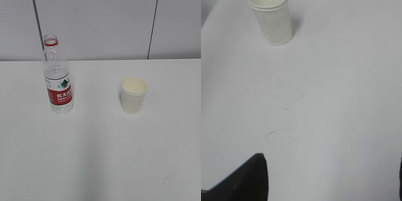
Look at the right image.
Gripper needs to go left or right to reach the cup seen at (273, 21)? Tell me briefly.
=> To reach the cup seen at (273, 21), the hand has to go left.
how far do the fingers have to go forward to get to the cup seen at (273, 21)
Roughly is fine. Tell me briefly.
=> The approach depth from the fingertips to the cup seen at (273, 21) is about 37 centimetres.
